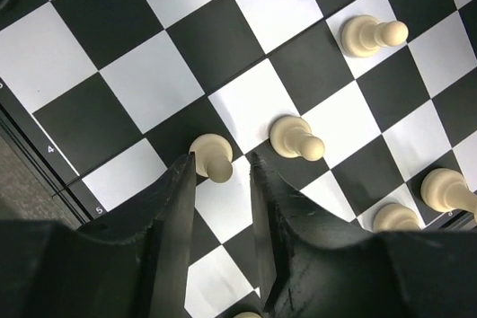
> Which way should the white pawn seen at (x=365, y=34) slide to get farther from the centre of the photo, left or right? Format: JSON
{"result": "right"}
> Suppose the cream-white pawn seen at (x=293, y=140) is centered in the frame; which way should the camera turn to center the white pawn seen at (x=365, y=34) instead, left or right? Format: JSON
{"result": "right"}
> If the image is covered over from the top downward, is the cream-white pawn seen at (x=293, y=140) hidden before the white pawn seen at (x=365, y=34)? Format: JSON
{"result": "no"}
